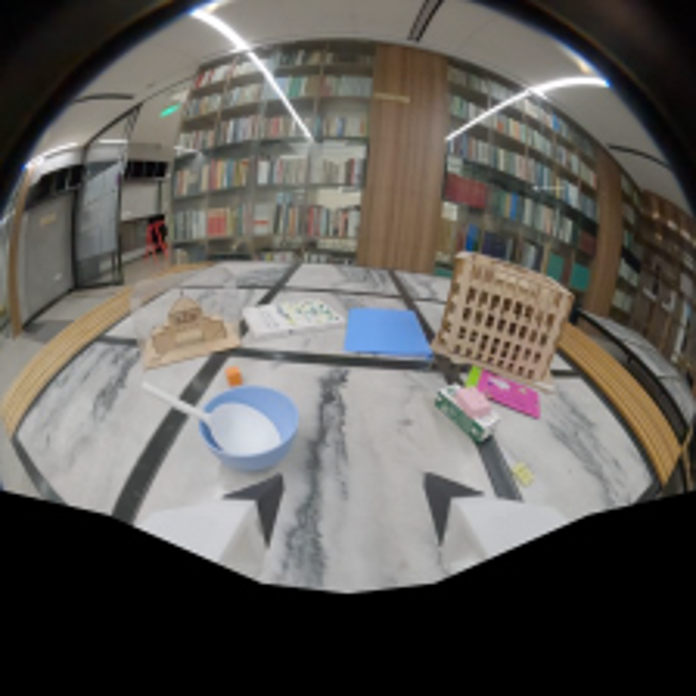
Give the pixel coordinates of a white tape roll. I can't see the white tape roll here.
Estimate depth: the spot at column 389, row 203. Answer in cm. Roughly 203.0 cm from the viewpoint.
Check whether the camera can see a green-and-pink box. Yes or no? Yes
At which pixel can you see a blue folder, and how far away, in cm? column 386, row 334, 78.4 cm
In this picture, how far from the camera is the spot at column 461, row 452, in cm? It's 41.1 cm away.
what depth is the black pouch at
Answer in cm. This image doesn't seem to have a black pouch in it.
